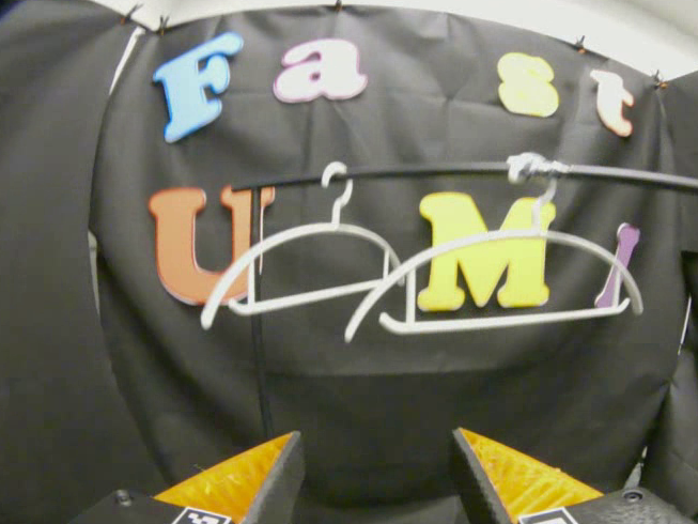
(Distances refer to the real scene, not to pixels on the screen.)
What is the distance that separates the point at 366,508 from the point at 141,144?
4.105 ft

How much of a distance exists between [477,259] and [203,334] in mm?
634

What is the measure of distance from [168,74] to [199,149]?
289 mm

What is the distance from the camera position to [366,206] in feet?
2.28

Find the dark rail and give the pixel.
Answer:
(664,178)

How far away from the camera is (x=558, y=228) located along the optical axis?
69.0 centimetres

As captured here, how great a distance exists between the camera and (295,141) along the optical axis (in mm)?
686

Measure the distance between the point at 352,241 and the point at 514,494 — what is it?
63.8 cm

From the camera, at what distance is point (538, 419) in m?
0.70

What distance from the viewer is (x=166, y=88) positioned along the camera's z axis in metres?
0.66

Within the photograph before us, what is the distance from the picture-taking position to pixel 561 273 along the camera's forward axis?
71.0cm

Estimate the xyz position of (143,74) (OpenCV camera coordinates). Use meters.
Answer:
(-0.554, -0.570, 0.647)

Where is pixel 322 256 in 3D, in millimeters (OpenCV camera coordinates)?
(-55, -14, 700)

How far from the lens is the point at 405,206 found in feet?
2.28

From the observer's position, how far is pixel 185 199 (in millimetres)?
689
